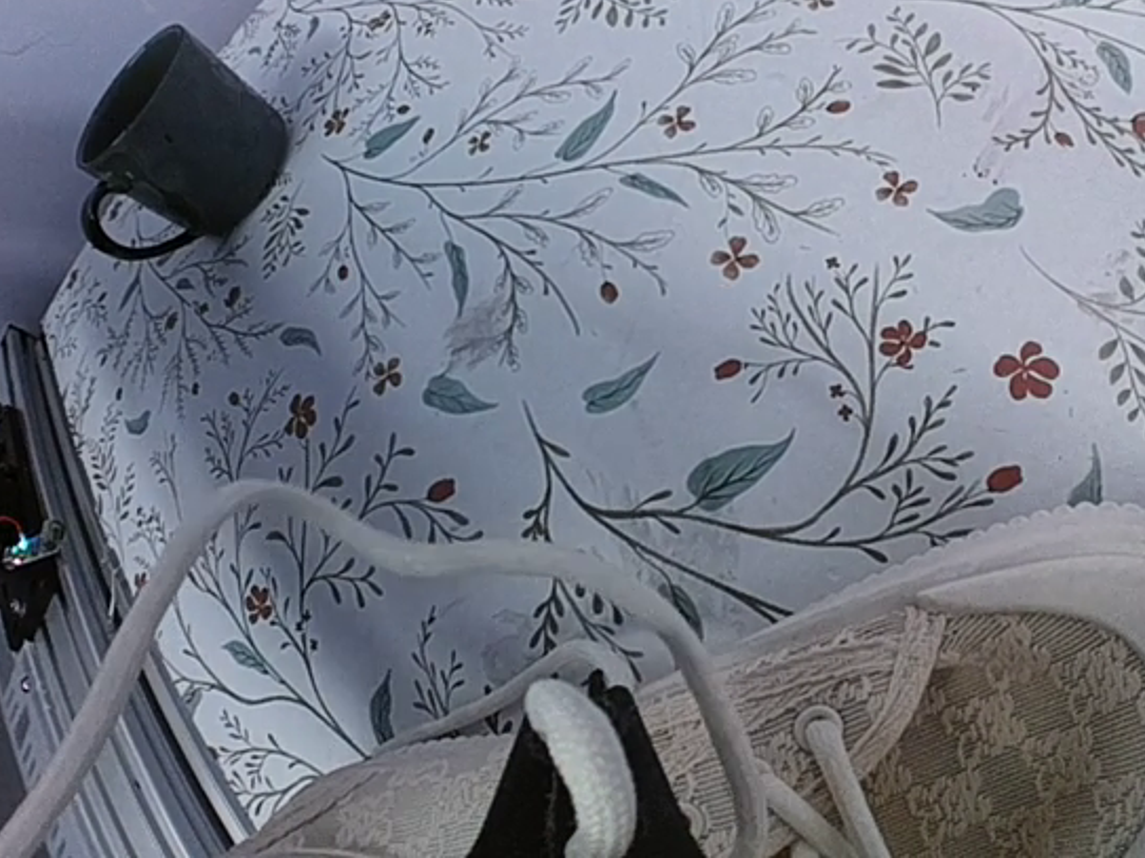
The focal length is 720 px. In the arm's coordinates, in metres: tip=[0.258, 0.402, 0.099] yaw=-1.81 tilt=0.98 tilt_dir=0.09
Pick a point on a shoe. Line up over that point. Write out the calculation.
Shoe: at (1027, 690)
Going straight down, the gripper lands at: (673, 703)
Gap right in the image: about 0.066 m
Gap up in the image: about -0.006 m
Image right, in the arm's axes = (cos(yaw), sin(yaw)) = (cos(-1.81), sin(-1.81)) = (-0.237, -0.972)
Image up, in the arm's axes = (-sin(yaw), cos(yaw)) = (0.972, -0.237)
Move = gap right * image right + gap up * image up = 0.066 * (-0.237, -0.972) + (-0.006) * (0.972, -0.237) = (-0.021, -0.063) m
New position = tip + move = (0.258, 0.402) + (-0.021, -0.063) = (0.237, 0.339) m
Distance to move = sqrt((-0.021)^2 + (-0.063)^2) = 0.066 m
Lined up before moving (within 0.02 m)? 0.066 >= 0.02, so no
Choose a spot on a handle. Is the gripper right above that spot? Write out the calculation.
Handle: at (91, 216)
Going straight down, the gripper lands at: (673, 703)
Gap right in the image: about -0.263 m
Gap up in the image: about 0.198 m
Image right, in the arm's axes = (cos(yaw), sin(yaw)) = (cos(-1.81), sin(-1.81)) = (-0.237, -0.972)
Image up, in the arm's axes = (-sin(yaw), cos(yaw)) = (0.972, -0.237)
Move = gap right * image right + gap up * image up = -0.263 * (-0.237, -0.972) + 0.198 * (0.972, -0.237) = (0.255, 0.209) m
New position = tip + move = (0.258, 0.402) + (0.255, 0.209) = (0.513, 0.611) m
Distance to move = sqrt(0.255^2 + 0.209^2) = 0.330 m
Lined up (within 0.02 m)? 0.330 >= 0.02, so no
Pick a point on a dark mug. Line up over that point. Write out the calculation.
Dark mug: at (180, 140)
Going straight down, the gripper lands at: (673, 703)
Gap right in the image: about -0.220 m
Gap up in the image: about 0.235 m
Image right, in the arm's axes = (cos(yaw), sin(yaw)) = (cos(-1.81), sin(-1.81)) = (-0.237, -0.972)
Image up, in the arm's axes = (-sin(yaw), cos(yaw)) = (0.972, -0.237)
Move = gap right * image right + gap up * image up = -0.220 * (-0.237, -0.972) + 0.235 * (0.972, -0.237) = (0.281, 0.158) m
New position = tip + move = (0.258, 0.402) + (0.281, 0.158) = (0.539, 0.560) m
Distance to move = sqrt(0.281^2 + 0.158^2) = 0.322 m
Lined up before moving (within 0.02 m)? 0.322 >= 0.02, so no
